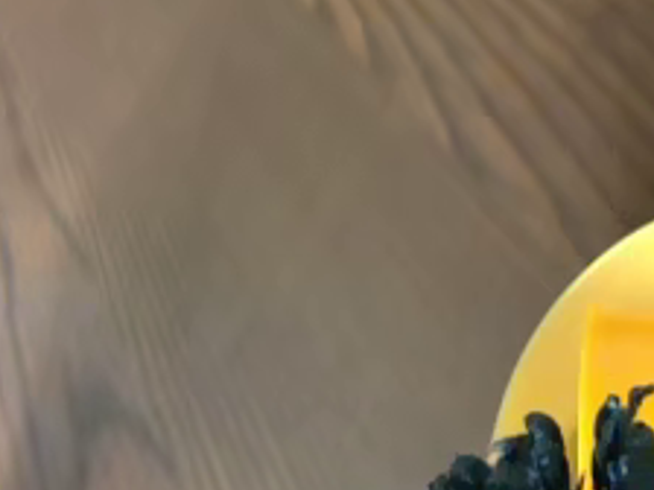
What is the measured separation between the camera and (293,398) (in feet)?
1.29

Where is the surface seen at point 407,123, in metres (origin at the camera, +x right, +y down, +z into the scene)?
(0.034, -0.050, 0.393)

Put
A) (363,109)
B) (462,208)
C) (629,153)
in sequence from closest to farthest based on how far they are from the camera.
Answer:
(629,153) → (462,208) → (363,109)

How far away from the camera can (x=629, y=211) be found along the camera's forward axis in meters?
0.30

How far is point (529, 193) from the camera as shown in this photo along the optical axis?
334 mm

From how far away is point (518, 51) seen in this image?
0.36m

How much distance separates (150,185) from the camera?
1.710 feet

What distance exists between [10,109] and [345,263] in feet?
1.19

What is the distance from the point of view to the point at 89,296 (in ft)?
1.73

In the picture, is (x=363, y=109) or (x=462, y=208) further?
(x=363, y=109)

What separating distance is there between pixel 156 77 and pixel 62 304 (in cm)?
13.1

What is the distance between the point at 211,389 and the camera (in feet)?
1.42

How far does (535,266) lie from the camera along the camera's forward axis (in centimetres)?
32.3

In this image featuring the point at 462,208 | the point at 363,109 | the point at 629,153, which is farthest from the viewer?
the point at 363,109

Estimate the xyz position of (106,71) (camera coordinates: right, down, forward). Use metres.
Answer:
(-0.125, -0.104, 0.598)

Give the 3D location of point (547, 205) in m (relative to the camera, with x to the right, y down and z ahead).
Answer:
(0.077, -0.014, 0.327)

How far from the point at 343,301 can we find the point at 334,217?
0.04 metres

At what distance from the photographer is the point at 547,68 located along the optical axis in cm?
34.6

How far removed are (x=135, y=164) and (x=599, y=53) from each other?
0.941ft

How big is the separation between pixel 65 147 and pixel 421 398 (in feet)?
1.10

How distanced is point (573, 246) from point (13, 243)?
393 mm
